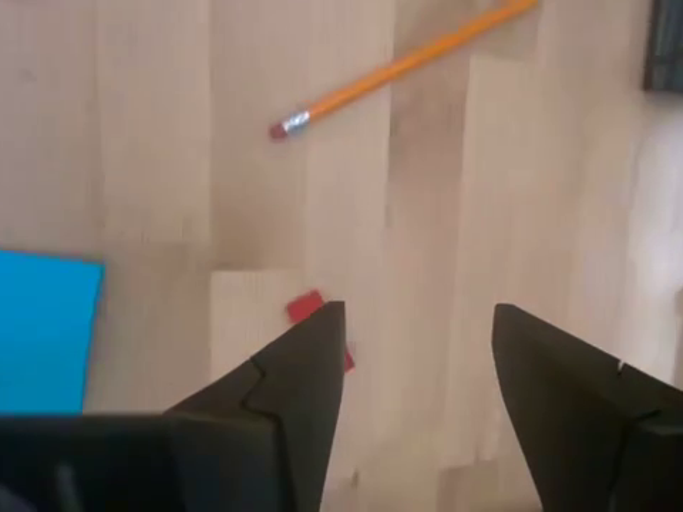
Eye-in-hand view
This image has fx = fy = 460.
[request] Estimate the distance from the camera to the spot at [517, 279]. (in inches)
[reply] 11.3 inches from the camera.
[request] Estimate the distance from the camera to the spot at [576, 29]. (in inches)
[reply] 10.8 inches from the camera.
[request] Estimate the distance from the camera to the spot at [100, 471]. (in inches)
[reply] 1.5 inches from the camera.
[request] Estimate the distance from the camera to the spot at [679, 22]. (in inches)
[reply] 11.4 inches from the camera.
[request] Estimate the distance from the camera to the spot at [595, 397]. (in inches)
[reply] 2.5 inches from the camera.
